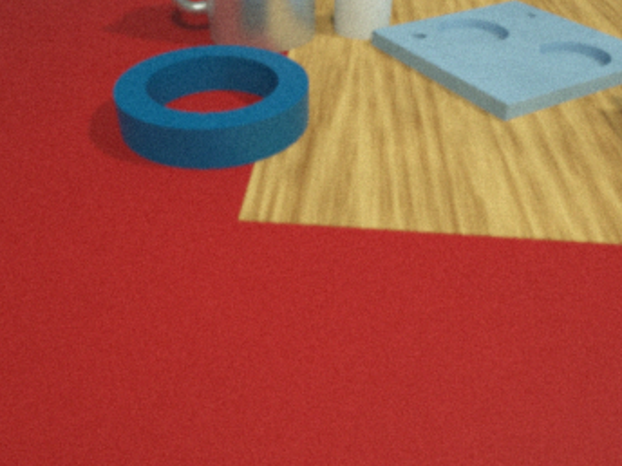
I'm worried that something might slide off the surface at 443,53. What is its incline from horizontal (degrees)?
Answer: 0
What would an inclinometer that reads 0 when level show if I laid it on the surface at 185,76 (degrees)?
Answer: 90
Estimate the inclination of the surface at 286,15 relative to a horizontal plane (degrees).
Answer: 90
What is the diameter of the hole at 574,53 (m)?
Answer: 0.05
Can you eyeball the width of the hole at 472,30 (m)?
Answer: 0.05
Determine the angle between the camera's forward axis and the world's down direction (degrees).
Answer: 50
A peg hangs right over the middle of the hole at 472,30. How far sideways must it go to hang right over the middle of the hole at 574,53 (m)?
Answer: 0.07
